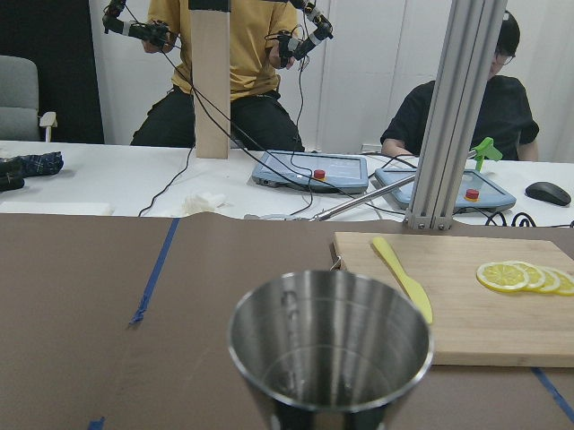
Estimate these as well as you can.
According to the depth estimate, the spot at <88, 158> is 116.8 centimetres from the camera.
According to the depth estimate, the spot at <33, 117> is 207.5 centimetres from the camera.
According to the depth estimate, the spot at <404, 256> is 55.2 centimetres from the camera.
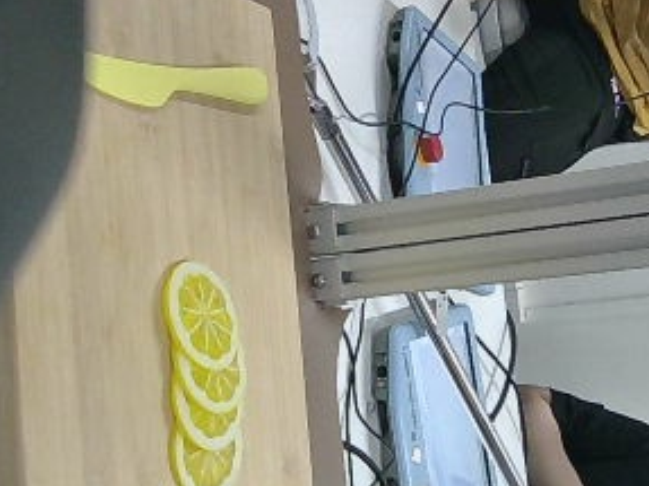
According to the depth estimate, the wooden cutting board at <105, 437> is 48.7 centimetres from the camera.
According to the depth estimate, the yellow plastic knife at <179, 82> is 56.2 centimetres from the camera.
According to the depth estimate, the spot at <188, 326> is 53.8 centimetres from the camera.
